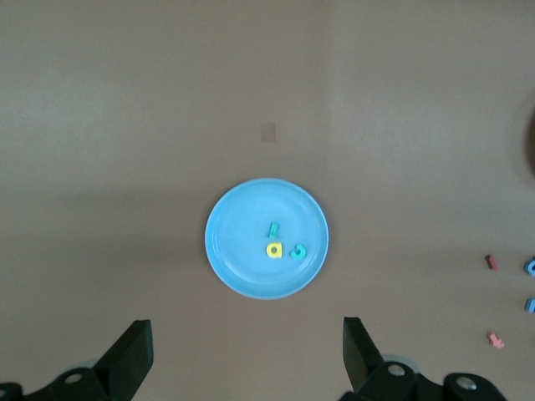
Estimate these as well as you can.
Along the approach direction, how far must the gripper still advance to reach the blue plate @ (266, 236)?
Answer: 37.8 centimeters
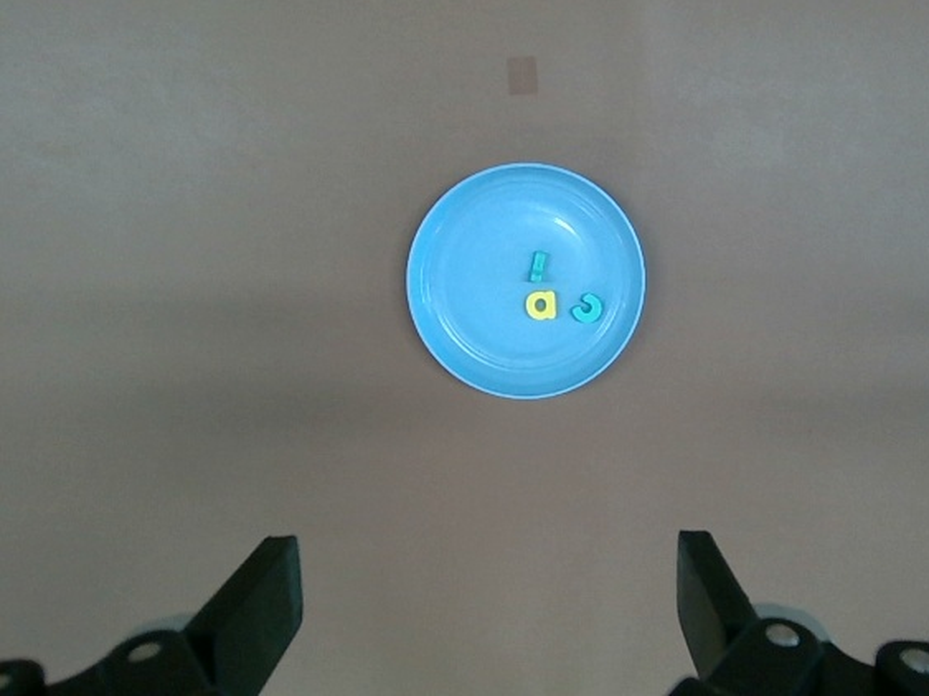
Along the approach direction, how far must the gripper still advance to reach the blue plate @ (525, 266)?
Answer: 39.6 centimeters
